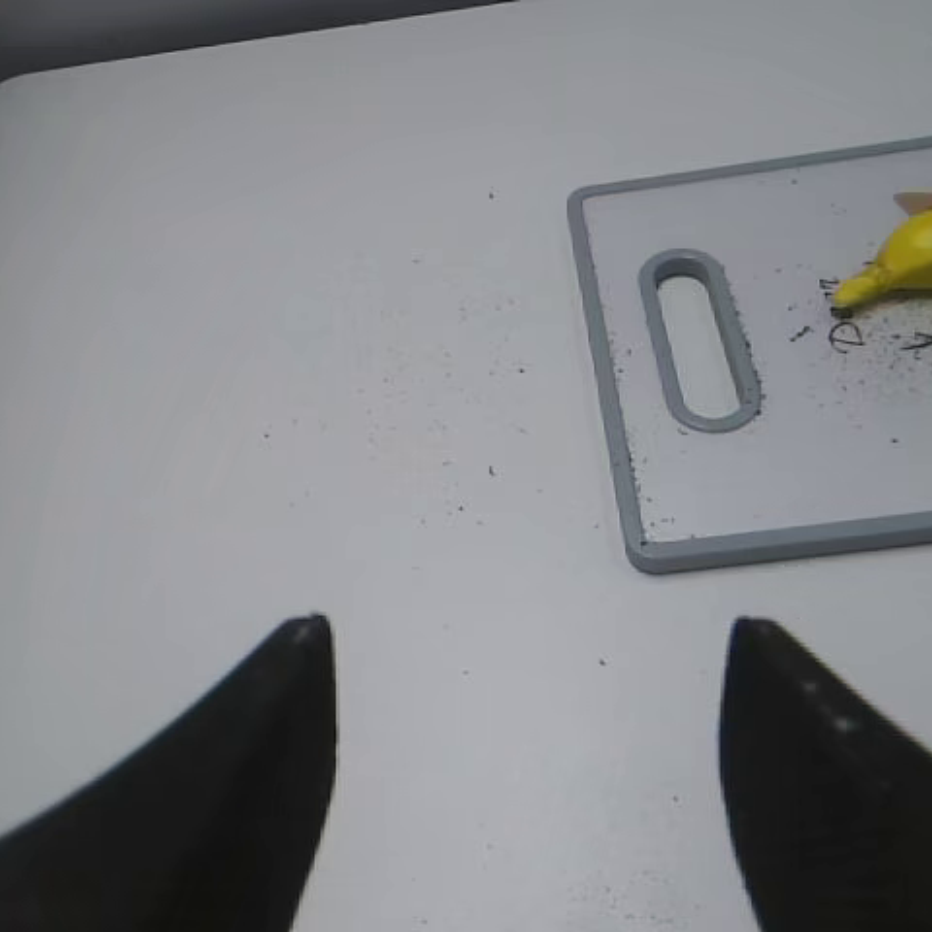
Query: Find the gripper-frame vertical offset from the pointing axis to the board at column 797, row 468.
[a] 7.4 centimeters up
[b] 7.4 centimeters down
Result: b
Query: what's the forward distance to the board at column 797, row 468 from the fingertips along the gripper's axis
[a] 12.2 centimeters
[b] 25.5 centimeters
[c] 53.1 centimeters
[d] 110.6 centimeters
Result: b
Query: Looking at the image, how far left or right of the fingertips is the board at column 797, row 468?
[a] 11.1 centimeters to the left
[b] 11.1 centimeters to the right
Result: b
